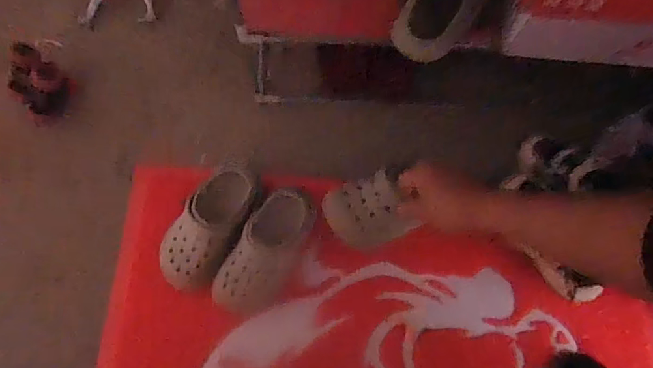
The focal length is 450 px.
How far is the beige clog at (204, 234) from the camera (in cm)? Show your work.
Edges: (245, 166), (173, 287)
True size ≈ 19.5 cm
Apparent size = √((245 - 173)² + (287 - 166)²) = 141 px
Depth = focal length × true size / apparent size = 450 × 19.5 / 141 = 62.2 cm
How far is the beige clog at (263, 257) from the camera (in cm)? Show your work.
Edges: (301, 190), (233, 311)
True size ≈ 19.0 cm
Apparent size = √((301 - 233)² + (311 - 190)²) = 139 px
Depth = focal length × true size / apparent size = 450 × 19.0 / 139 = 61.5 cm
